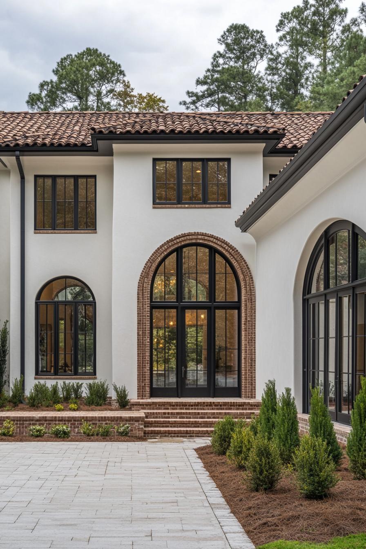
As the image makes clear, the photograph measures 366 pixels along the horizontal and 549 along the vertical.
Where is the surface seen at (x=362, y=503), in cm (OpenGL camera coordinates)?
(189, -242, -665)

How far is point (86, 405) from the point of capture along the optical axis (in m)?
15.5

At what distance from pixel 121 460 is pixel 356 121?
21.8 feet

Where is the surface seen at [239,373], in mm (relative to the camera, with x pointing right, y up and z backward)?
(1422, -2518, -15922)

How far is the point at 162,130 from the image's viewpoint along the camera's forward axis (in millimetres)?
15242

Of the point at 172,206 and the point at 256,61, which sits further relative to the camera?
the point at 256,61

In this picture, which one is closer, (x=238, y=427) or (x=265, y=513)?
(x=265, y=513)

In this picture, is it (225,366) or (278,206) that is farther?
(225,366)

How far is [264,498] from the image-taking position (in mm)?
7188

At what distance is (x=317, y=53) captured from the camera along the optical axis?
121ft

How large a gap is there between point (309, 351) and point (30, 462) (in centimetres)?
549

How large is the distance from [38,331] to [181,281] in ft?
13.2

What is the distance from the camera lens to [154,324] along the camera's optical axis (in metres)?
16.0

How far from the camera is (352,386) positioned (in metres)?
9.61

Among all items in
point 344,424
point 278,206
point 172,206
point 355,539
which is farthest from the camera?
point 172,206

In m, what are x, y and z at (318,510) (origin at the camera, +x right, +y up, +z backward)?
(1.39, -2.44, -6.49)

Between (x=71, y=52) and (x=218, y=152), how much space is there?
25818mm

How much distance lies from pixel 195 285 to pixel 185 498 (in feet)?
28.4

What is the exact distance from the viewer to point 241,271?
15906 millimetres

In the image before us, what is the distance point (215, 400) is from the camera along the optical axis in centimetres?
1527

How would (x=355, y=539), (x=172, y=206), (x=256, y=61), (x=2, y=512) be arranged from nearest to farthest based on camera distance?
(x=355, y=539) → (x=2, y=512) → (x=172, y=206) → (x=256, y=61)

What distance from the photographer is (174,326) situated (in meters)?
16.0

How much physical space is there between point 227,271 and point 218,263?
0.32 metres
